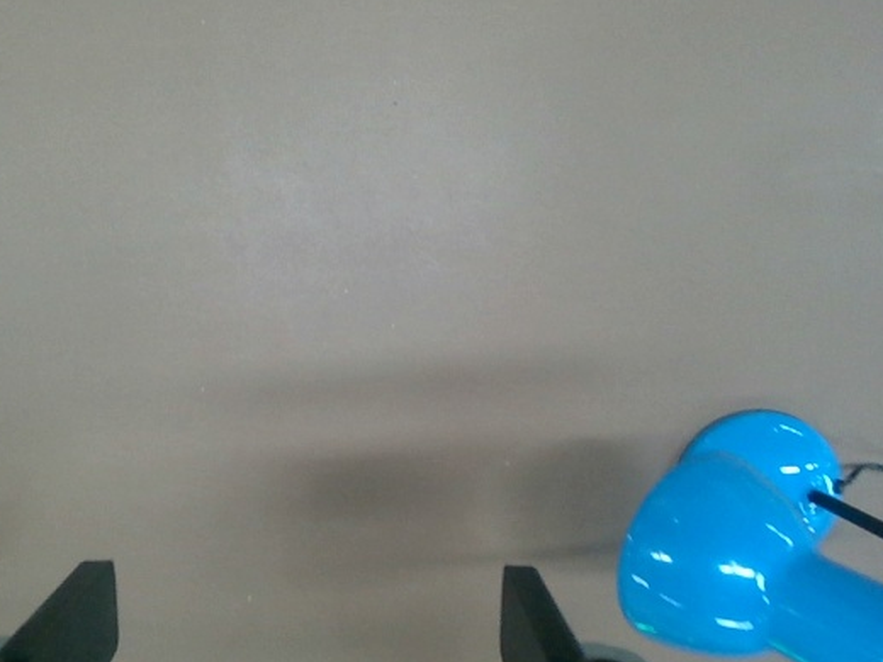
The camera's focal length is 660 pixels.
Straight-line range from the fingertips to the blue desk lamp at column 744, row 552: 25.6 cm.
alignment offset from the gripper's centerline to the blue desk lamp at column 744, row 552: Right 20.1 cm, down 6.2 cm.
